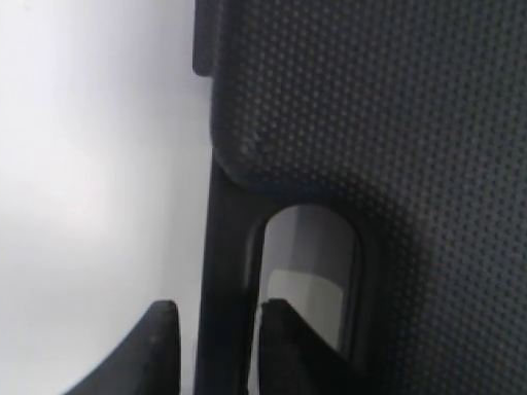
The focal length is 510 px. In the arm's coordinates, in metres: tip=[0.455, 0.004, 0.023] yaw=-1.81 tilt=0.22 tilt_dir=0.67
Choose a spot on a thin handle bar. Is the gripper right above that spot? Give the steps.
Thin handle bar: pixel (225, 237)
Going straight down, the gripper lands at: (224, 347)
Error right in the image: about 0.000 m
Error up in the image: about 0.028 m
Image right, in the arm's axes = (cos(yaw), sin(yaw)) = (cos(-1.81), sin(-1.81)) = (-0.237, -0.972)
Image up, in the arm's axes = (-sin(yaw), cos(yaw)) = (0.972, -0.237)
Move = error right * image right + error up * image up = 0.000 * (-0.237, -0.972) + 0.028 * (0.972, -0.237) = (0.027, -0.007) m
New position = tip + move = (0.455, 0.004) + (0.027, -0.007) = (0.482, -0.003) m
Distance to move = sqrt(0.027^2 + (-0.007)^2) = 0.028 m
Lined up (within 0.02 m)? 0.028 >= 0.02, so no
